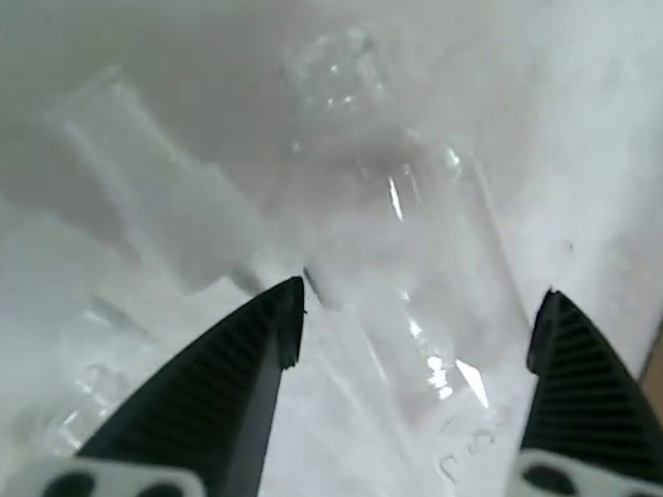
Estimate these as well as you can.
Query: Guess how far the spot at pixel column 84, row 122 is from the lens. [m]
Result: 0.119 m
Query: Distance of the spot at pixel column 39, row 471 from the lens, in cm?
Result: 7.6 cm
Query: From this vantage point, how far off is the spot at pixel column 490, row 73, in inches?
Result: 5.7 in
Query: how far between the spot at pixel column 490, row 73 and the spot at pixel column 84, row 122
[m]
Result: 0.100 m
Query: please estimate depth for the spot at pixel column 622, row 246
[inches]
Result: 6.9 in
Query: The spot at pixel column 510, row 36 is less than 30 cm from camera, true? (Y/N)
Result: Y
